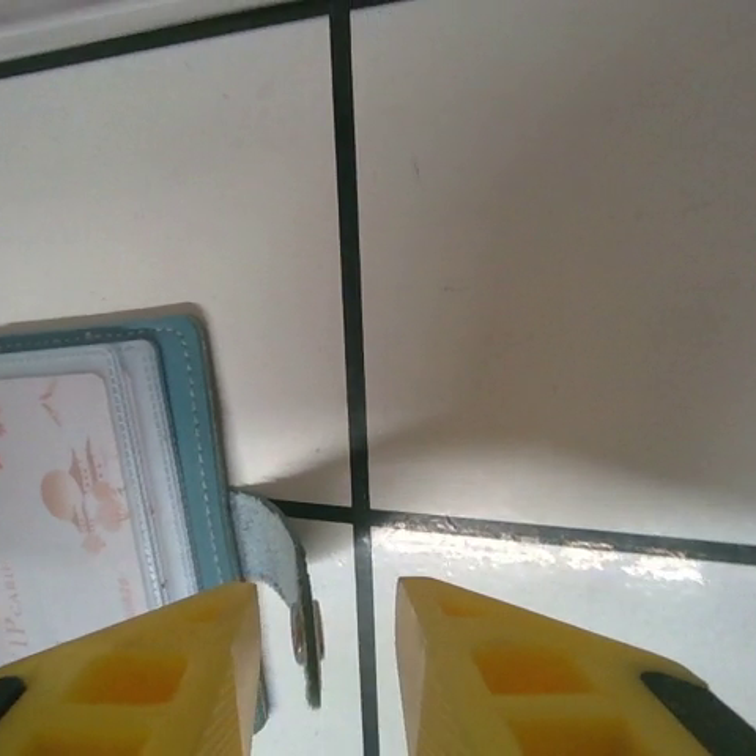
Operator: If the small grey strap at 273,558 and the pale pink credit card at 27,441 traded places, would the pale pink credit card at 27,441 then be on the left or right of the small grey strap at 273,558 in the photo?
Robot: right
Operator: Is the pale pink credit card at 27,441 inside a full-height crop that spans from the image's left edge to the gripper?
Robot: yes
